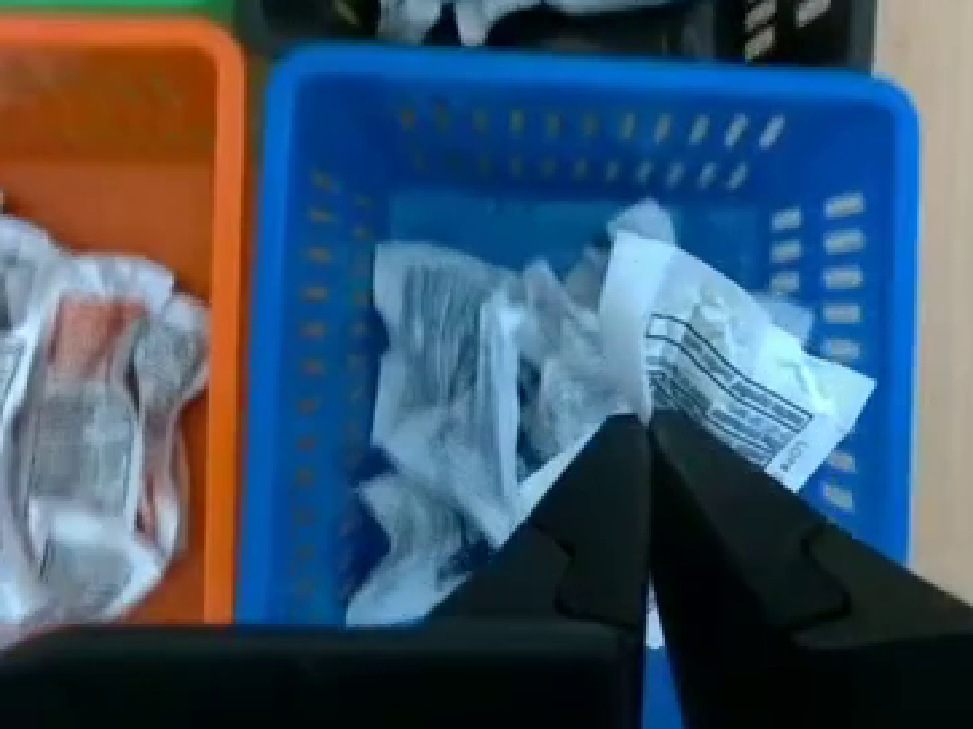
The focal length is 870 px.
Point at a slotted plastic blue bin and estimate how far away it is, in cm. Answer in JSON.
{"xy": [478, 154], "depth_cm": 18.2}
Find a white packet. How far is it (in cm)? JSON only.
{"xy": [703, 360], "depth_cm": 17.0}
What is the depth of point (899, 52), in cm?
21.1
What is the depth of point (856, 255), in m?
0.16
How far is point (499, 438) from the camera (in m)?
0.18
